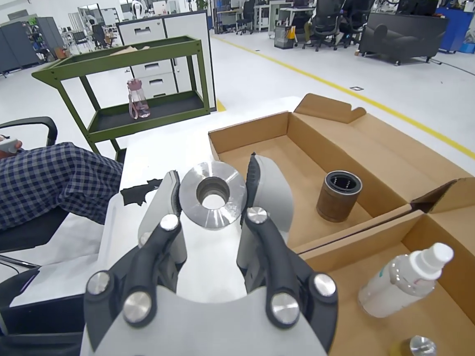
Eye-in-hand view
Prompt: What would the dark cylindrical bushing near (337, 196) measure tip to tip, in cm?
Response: 8.5 cm

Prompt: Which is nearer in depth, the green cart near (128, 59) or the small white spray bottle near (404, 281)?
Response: The small white spray bottle

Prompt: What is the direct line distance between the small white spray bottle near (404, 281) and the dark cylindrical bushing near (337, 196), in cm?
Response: 13.6 cm

